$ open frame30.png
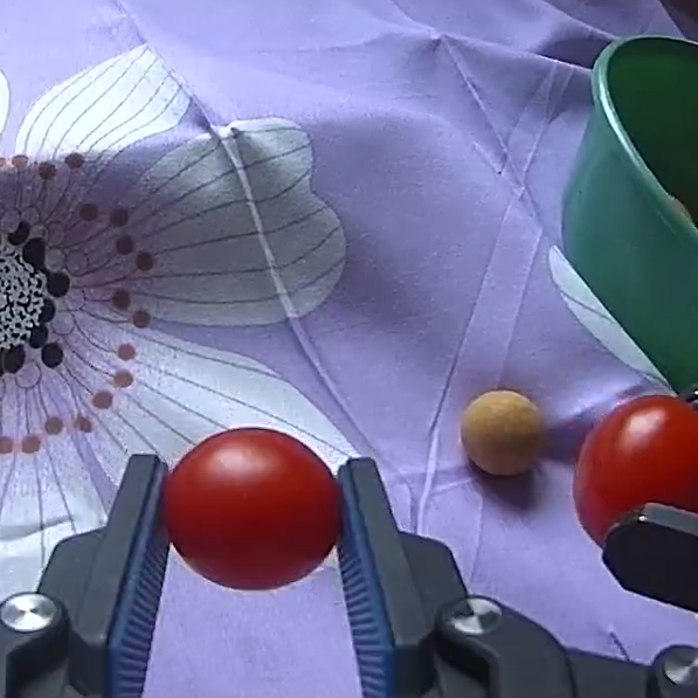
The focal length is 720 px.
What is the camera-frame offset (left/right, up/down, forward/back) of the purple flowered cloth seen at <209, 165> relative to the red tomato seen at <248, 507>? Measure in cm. left by 1.6 / up by 7.7 / forward by 14.0
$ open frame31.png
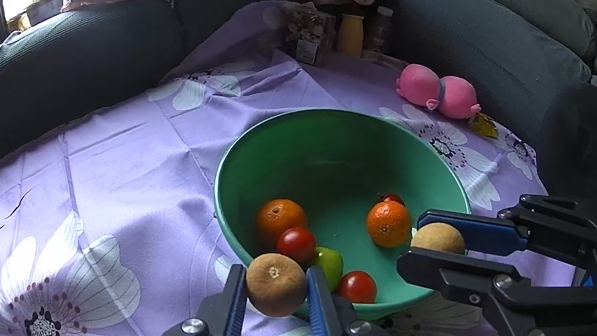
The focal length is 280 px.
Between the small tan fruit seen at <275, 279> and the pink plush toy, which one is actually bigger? pink plush toy
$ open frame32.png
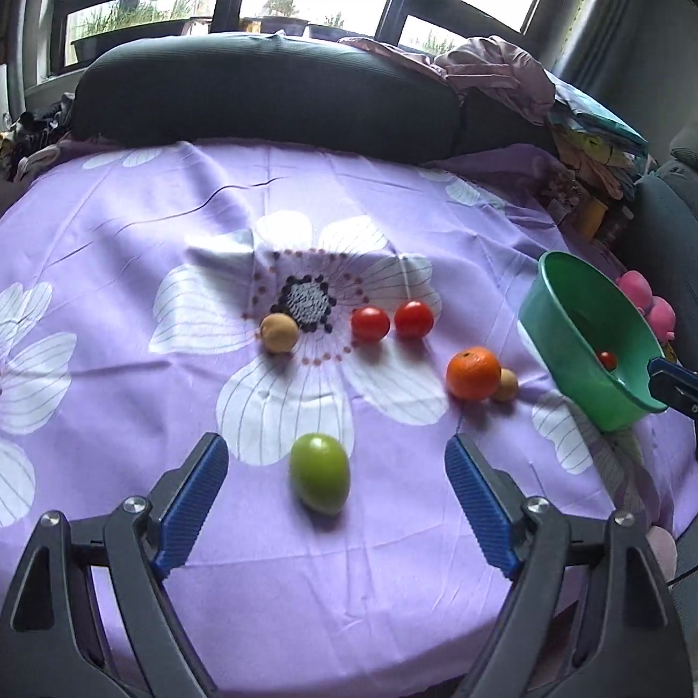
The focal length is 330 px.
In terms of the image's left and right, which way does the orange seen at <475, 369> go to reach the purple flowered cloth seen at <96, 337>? left
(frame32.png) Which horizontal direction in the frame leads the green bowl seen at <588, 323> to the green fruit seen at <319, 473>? left
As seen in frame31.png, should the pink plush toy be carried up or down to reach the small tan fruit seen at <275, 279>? down
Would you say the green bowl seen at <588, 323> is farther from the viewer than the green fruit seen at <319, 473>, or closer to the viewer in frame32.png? farther
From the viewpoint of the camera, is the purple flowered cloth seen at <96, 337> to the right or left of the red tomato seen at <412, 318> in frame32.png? left
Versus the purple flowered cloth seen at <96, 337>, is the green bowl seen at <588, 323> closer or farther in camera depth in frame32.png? farther
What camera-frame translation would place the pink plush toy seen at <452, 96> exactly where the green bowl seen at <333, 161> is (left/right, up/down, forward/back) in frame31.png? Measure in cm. left by 28.1 / down by 16.7 / back by 14.7
